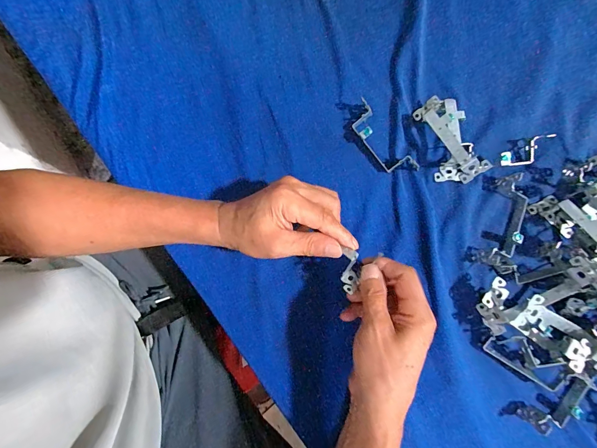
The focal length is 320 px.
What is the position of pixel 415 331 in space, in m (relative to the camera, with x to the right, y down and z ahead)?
(0.098, 0.090, 0.270)

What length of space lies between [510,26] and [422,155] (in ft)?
0.732

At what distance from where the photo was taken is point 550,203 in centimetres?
36.4

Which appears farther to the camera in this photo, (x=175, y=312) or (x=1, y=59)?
(x=1, y=59)

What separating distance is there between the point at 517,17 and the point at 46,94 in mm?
1386

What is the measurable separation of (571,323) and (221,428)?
0.403 meters

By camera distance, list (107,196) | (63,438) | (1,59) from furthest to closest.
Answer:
(1,59)
(107,196)
(63,438)

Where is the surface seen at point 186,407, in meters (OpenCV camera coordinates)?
(-0.140, 0.227, 0.401)

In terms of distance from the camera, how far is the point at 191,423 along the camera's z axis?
15.39 inches

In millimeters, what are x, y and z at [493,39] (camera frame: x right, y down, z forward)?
(253, -240, 418)

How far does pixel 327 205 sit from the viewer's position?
30.6cm

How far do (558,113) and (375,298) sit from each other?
1.053ft

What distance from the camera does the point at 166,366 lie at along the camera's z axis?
408 millimetres

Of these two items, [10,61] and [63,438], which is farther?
[10,61]

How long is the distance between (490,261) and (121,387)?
392 millimetres

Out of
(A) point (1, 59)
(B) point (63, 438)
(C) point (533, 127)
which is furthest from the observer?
(A) point (1, 59)

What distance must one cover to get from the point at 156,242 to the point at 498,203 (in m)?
0.380

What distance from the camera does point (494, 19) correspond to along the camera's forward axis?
1.395ft

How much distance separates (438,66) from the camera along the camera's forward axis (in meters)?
0.410

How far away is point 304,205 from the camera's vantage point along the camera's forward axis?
0.949 ft

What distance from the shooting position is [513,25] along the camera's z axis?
0.421 metres

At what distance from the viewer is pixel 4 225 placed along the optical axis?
0.918 ft

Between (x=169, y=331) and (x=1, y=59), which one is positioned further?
(x=1, y=59)
